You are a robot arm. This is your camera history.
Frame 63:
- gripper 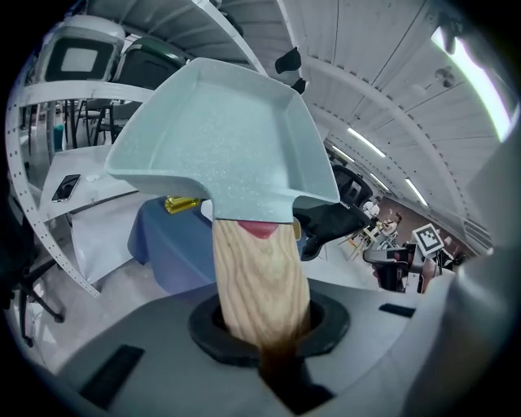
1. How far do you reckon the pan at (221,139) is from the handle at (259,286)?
145 millimeters
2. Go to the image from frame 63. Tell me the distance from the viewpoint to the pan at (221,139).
125 millimeters
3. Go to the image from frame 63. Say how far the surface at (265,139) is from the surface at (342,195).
580 millimeters
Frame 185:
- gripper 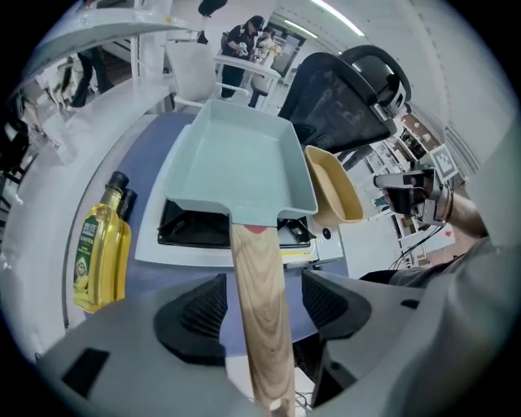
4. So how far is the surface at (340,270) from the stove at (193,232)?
360 millimeters
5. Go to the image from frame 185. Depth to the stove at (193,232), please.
136 millimeters
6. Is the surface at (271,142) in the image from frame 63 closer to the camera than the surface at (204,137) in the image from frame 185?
Yes
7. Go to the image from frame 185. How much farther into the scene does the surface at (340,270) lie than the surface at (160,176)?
139 millimeters
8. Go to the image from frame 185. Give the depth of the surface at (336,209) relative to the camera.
248 millimeters
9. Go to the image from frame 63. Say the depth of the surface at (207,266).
321 millimeters
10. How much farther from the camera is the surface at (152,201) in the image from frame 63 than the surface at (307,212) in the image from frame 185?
248 millimeters
